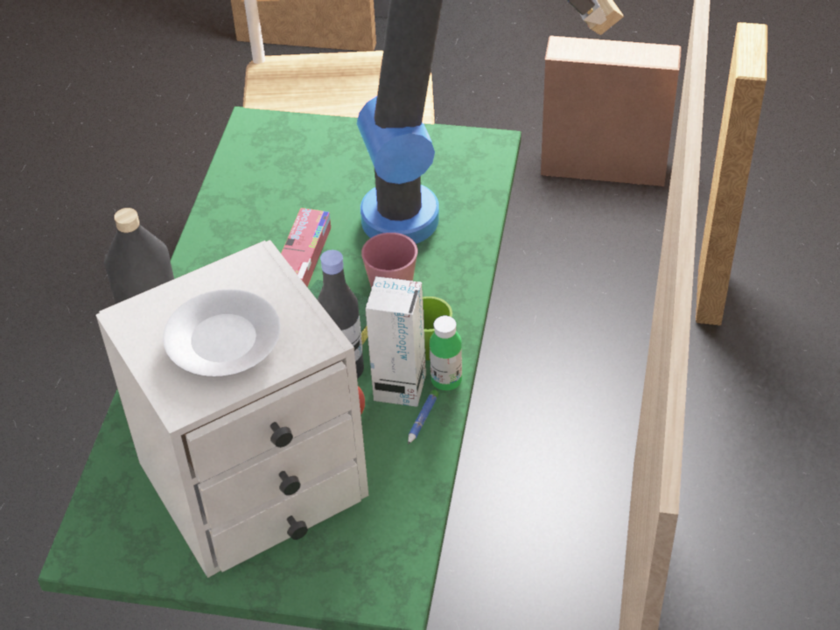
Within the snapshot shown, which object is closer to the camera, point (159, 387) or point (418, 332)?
point (159, 387)

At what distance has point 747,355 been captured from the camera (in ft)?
10.769

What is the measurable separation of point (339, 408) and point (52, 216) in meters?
2.162

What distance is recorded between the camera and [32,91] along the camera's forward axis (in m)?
4.055

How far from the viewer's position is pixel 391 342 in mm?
1935

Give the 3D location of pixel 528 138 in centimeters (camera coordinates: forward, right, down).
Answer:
(384.1, 29.6, -48.3)

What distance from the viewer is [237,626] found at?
2.835 meters

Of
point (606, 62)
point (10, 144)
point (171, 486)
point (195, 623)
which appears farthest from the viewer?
point (10, 144)

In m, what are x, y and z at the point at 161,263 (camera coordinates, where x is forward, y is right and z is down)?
(1.907, -0.352, -0.070)

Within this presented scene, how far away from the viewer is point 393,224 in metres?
2.240

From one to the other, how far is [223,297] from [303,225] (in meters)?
0.514

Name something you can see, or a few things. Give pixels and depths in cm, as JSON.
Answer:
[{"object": "plate", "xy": [221, 332], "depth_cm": 171.8}, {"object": "marker", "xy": [423, 416], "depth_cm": 200.1}]

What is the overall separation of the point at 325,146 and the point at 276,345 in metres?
0.794

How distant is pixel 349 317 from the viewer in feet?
6.453

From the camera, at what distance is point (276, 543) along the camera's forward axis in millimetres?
1857

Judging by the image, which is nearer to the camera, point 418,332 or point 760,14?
point 418,332

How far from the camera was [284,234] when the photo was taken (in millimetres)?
2283

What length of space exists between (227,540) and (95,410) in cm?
152.6
